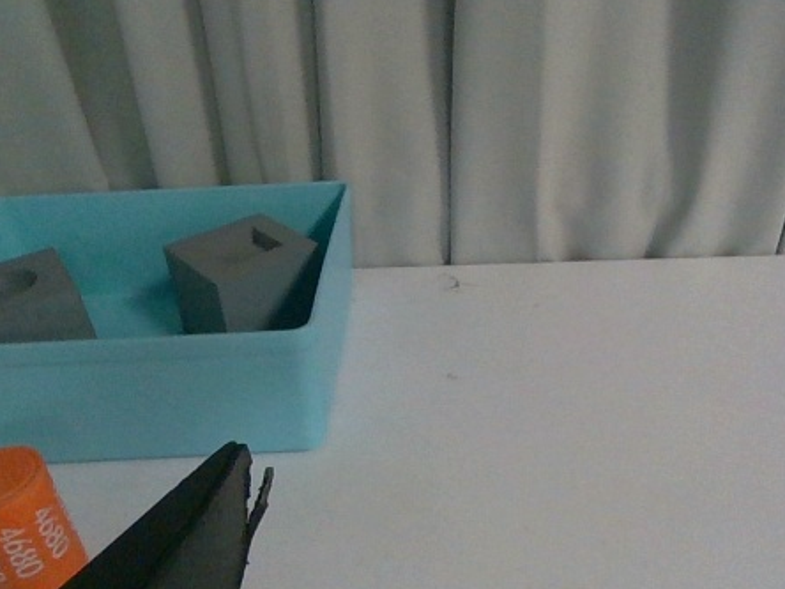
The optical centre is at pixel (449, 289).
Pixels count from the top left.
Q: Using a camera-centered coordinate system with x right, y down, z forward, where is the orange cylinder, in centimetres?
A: (-22.4, 10.8, 34.9)
